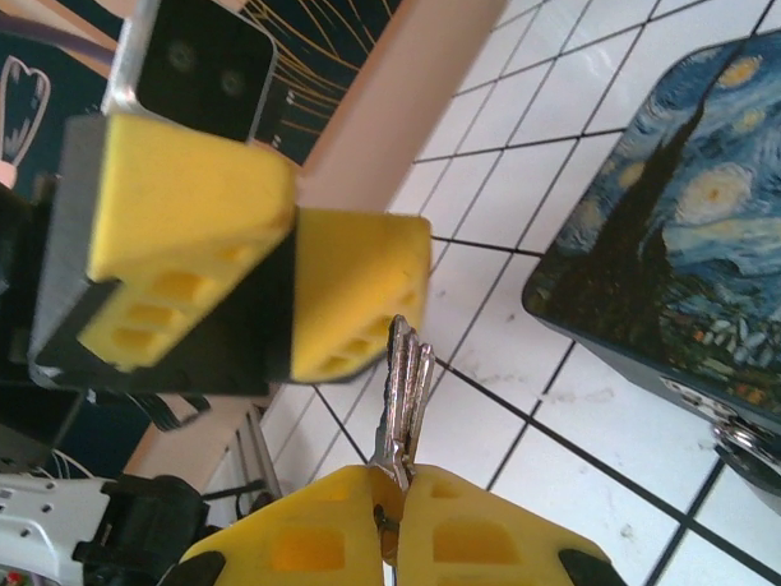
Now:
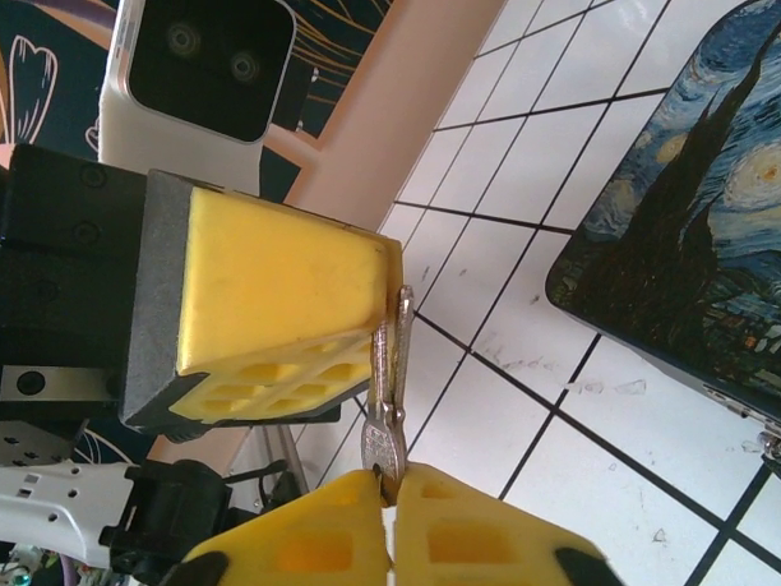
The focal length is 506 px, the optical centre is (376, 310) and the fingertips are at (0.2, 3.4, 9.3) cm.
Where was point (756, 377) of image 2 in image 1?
[703, 365]
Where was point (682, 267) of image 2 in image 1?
[641, 275]
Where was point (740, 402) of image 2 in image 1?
[692, 389]
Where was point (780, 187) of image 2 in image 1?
[722, 205]
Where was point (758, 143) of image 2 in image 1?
[703, 169]
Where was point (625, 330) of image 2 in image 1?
[593, 331]
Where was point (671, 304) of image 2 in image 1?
[632, 307]
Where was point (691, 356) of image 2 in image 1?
[649, 351]
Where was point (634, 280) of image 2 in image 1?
[601, 288]
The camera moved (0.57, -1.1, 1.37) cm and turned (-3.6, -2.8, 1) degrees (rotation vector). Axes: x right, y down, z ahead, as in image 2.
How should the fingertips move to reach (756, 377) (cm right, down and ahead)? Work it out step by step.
Same point in image 1: (703, 365)
Lens distortion: small
With the camera's turn undone = (703, 365) rotated by (3.6, 2.8, -1) degrees = (738, 328)
Shift in y = 328 - 377 = -49 px
Pixels from centre = 328 - 310 = 18 px
Depth = (focal length * move down - pixels from centre * move ahead) / shift = (506 * (-1.1) - 18 * 1.37) / (-49) = (-556.6 - 24.66) / (-49) = -581.26 / (-49) = 11.9 cm
Right of the camera ~ 9.1 cm
Down from the camera ~ 1.6 cm
Offset = (right, down, depth) - fingertips = (9.1, 1.6, 11.9) - (0.2, 3.4, 9.3) = (8.9, -1.8, 2.6) cm
Would the fingertips close on that exact spot? no
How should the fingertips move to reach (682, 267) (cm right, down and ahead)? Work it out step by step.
Same point in image 1: (641, 275)
Lens distortion: small
With the camera's turn undone = (641, 275) rotated by (3.6, 2.8, -1) degrees = (674, 236)
Shift in y = 236 - 267 = -31 px
Pixels from centre = 236 - 310 = -74 px
Depth = (focal length * move down - pixels from centre * move ahead) / shift = (506 * (-1.1) - (-74) * 1.37) / (-31) = (-556.6 - (-101.38)) / (-31) = -455.22 / (-31) = 14.7 cm
Right of the camera = (x - centre x) * depth / focal length = (682 - 376) * 14.7 / 506 = 8.9 cm
Down from the camera = (y - centre y) * depth / focal length = (267 - 310) * 14.7 / 506 = -1.2 cm
Offset = (right, down, depth) - fingertips = (8.9, -1.2, 14.7) - (0.2, 3.4, 9.3) = (8.7, -4.6, 5.4) cm
Would the fingertips close on that exact spot? no
